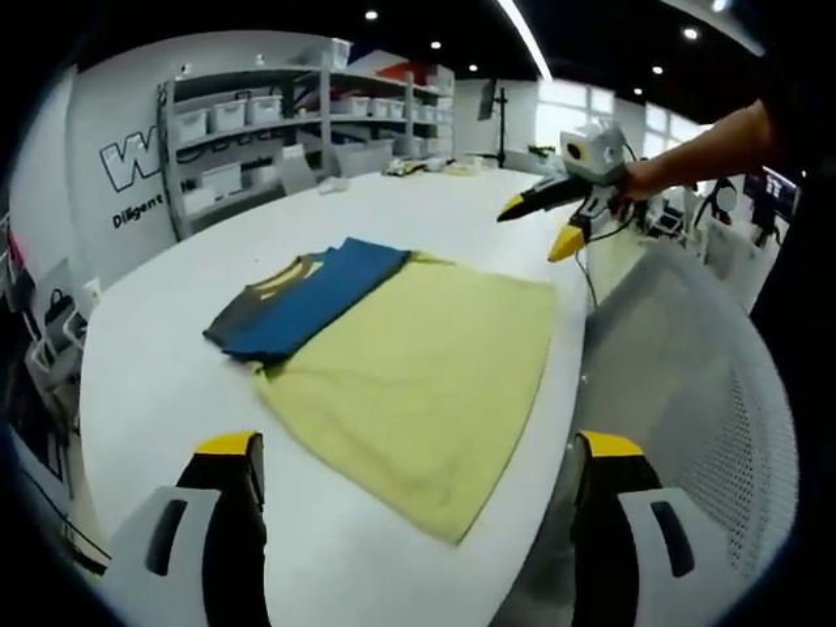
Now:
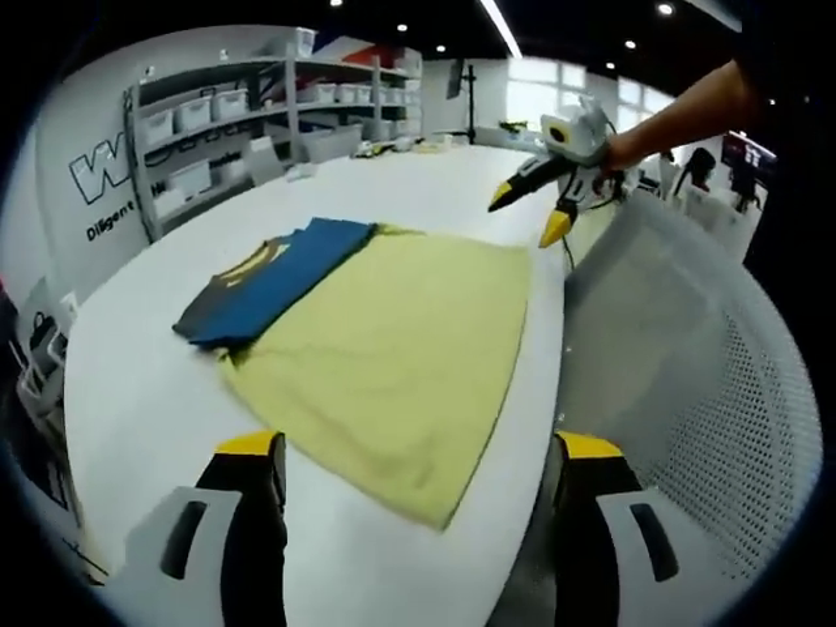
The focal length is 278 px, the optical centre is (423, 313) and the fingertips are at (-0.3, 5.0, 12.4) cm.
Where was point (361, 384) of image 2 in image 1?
[391, 409]
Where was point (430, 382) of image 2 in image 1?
[455, 410]
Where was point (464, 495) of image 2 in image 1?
[478, 516]
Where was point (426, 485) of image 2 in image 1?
[445, 504]
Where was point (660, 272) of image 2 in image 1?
[681, 308]
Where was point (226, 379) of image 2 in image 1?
[260, 392]
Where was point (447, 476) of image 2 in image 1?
[464, 497]
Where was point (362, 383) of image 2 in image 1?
[393, 408]
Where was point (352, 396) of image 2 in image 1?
[382, 419]
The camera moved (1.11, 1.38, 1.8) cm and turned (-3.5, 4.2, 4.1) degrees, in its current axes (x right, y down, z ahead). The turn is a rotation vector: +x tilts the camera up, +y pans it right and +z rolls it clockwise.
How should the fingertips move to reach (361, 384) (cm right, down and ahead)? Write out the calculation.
In image 1: (391, 409)
Lens distortion: too large to triangulate
Depth ≈ 21.5 cm
Right of the camera ≈ -5.0 cm
Down from the camera ≈ 5.8 cm
Offset = (right, down, depth) - fingertips = (-5.0, 5.8, 21.5) - (-0.3, 5.0, 12.4) = (-4.7, 0.8, 9.1) cm
Between the fingers? no
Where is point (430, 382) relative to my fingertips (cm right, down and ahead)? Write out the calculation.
In image 1: (455, 410)
Lens distortion: too large to triangulate
Depth ≈ 21.8 cm
Right of the camera = (x - centre x) * depth / focal length = (430 - 423) * 21.8 / 278 = 0.5 cm
Down from the camera = (y - centre y) * depth / focal length = (382 - 313) * 21.8 / 278 = 5.4 cm
Offset = (right, down, depth) - fingertips = (0.5, 5.4, 21.8) - (-0.3, 5.0, 12.4) = (0.8, 0.4, 9.4) cm
Between the fingers? no
